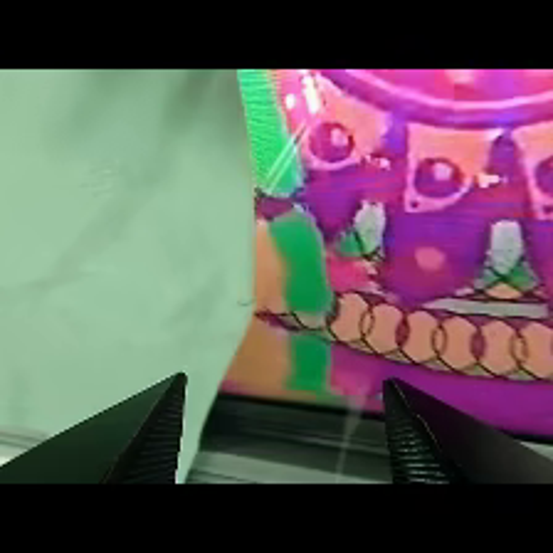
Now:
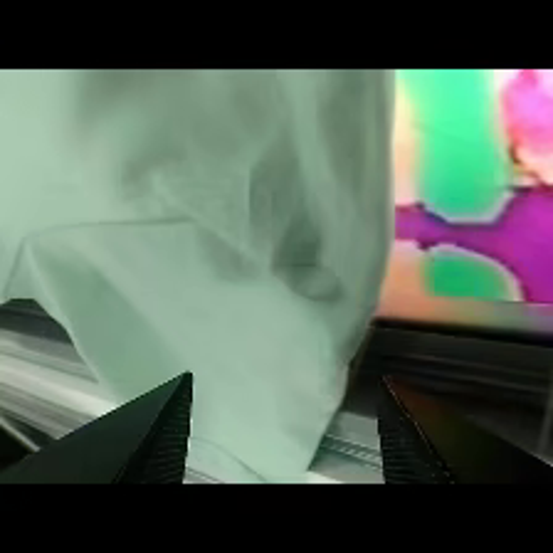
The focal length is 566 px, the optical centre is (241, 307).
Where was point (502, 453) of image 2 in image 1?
on the gripper
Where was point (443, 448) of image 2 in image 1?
on the gripper
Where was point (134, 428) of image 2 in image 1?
on the gripper
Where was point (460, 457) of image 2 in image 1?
on the gripper
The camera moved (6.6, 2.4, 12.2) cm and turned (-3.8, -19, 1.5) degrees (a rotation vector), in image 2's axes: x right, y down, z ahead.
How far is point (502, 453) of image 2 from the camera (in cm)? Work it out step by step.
In image 1: it moves with the camera, so can't triangulate
Estimated depth ≈ 11.1 cm
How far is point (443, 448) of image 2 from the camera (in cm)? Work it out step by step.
In image 1: it moves with the camera, so can't triangulate
Estimated depth ≈ 11.8 cm
